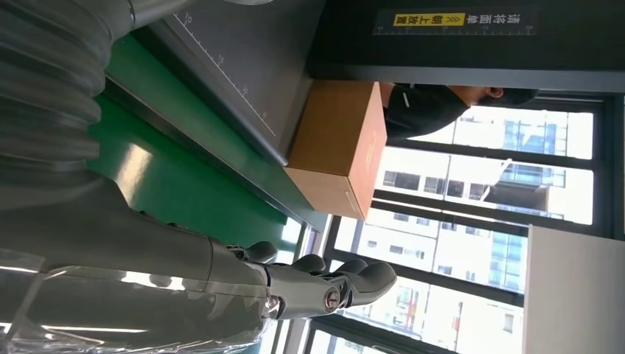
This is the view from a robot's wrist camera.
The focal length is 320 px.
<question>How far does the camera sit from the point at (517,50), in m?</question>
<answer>0.392</answer>
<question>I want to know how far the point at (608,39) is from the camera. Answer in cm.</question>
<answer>36.1</answer>
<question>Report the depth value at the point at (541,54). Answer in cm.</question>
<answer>38.2</answer>
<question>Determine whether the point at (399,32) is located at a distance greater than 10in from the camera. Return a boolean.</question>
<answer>True</answer>
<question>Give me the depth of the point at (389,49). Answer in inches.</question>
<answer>17.3</answer>
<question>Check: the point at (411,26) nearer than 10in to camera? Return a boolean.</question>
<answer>False</answer>
